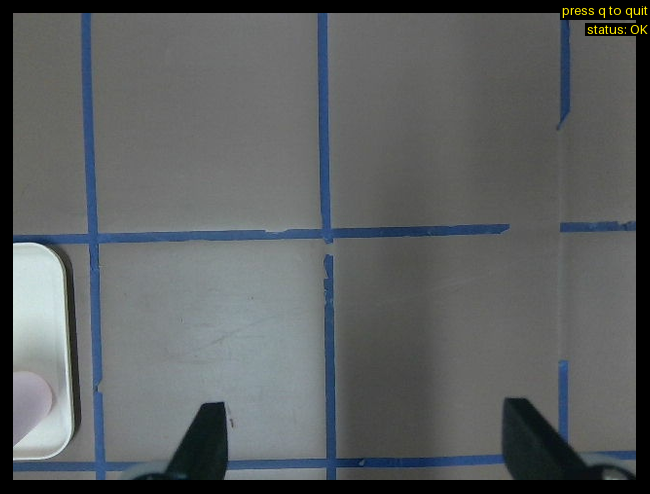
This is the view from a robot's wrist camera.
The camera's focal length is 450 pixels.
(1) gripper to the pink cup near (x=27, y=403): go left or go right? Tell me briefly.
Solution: Aligning the TCP with the pink cup near (x=27, y=403) requires a shift to the left.
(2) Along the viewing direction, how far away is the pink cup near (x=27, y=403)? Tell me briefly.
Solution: The pink cup near (x=27, y=403) is at a depth of 0.424 m.
